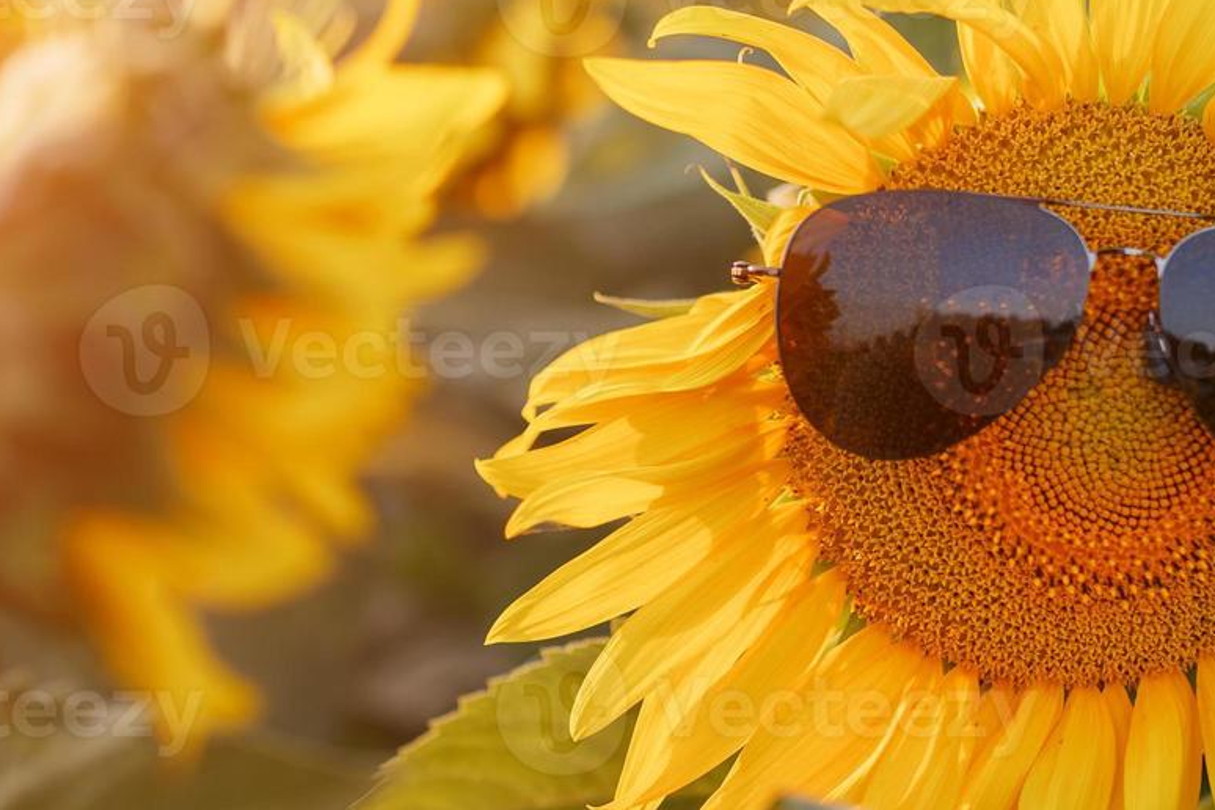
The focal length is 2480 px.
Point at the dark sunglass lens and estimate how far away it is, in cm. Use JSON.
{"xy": [925, 314], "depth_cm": 46.7}
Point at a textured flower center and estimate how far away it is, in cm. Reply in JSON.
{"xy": [1077, 456], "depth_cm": 49.4}
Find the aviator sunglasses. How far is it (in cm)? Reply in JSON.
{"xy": [1019, 300], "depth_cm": 47.3}
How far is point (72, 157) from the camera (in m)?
0.66
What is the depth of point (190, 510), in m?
0.73
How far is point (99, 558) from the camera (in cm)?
71.3
